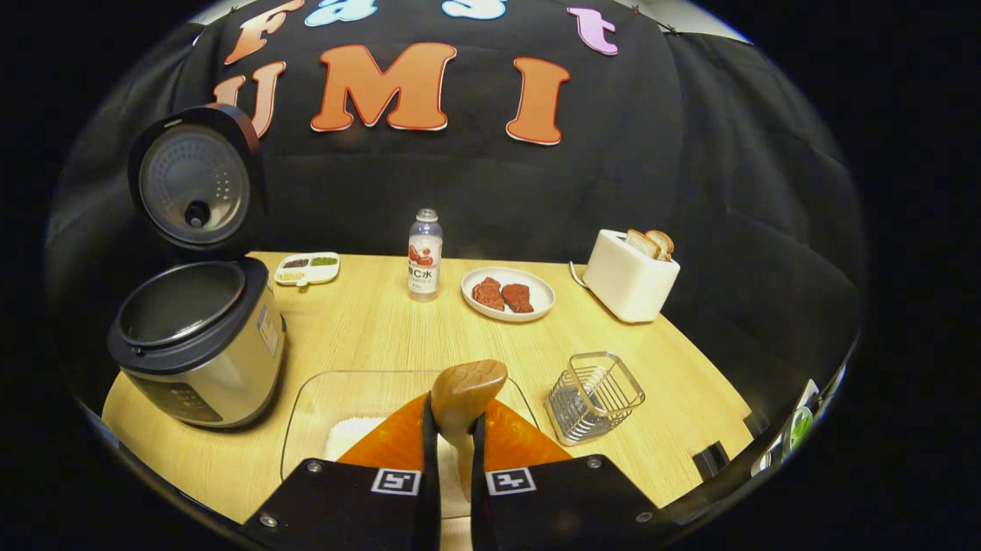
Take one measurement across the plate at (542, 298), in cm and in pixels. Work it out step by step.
Actual span ≈ 21.1 cm
Opposite edges: (461, 287), (554, 302)
Span in the image = √((554 - 461)² + (302 - 287)²) = 94 px
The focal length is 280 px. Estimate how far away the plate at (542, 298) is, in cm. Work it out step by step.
Distance = focal length · actual span / span in the image = 280 · 21.1 / 94 = 62.9 cm
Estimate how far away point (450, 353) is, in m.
0.432
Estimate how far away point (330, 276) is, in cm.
63.5
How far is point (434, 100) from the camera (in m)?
0.588
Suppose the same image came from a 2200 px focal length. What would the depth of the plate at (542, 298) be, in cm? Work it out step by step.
Distance = focal length · actual span / span in the image = 2200 · 21.1 / 94 = 493.8 cm
